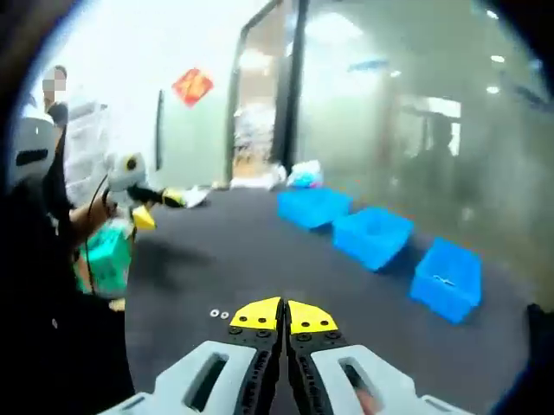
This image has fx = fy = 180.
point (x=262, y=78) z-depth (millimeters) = 1186
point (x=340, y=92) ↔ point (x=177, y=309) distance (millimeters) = 822
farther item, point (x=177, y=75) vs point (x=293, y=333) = point (x=177, y=75)
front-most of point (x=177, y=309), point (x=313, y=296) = point (x=177, y=309)
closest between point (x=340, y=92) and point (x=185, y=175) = point (x=340, y=92)
